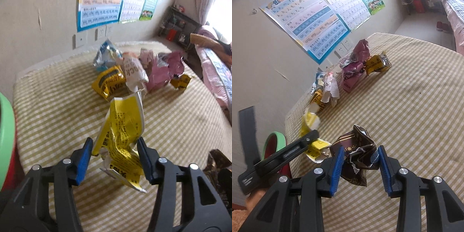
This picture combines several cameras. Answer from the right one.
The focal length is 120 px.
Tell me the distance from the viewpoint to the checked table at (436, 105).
roughly 0.157 meters
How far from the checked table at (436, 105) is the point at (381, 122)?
roughly 0.105 meters
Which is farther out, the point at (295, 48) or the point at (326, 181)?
the point at (295, 48)
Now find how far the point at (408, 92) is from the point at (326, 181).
roughly 0.205 meters
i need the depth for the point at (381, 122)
roughly 0.205 meters
